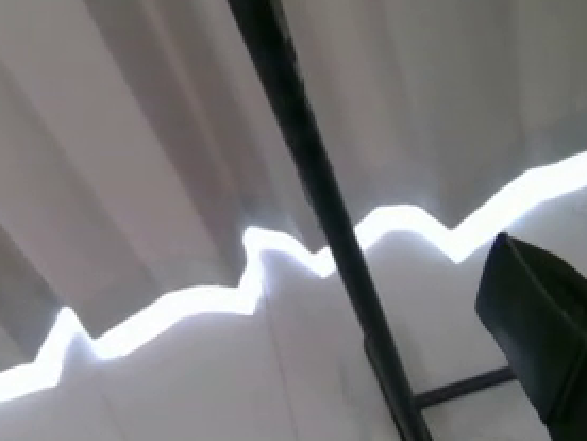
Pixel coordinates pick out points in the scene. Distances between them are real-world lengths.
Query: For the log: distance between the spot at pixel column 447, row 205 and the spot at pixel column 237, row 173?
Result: 12.5 in.
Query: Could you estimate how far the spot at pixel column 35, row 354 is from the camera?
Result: 44.4 in.
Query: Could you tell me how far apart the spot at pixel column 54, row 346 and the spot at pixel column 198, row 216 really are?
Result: 14.2 in.
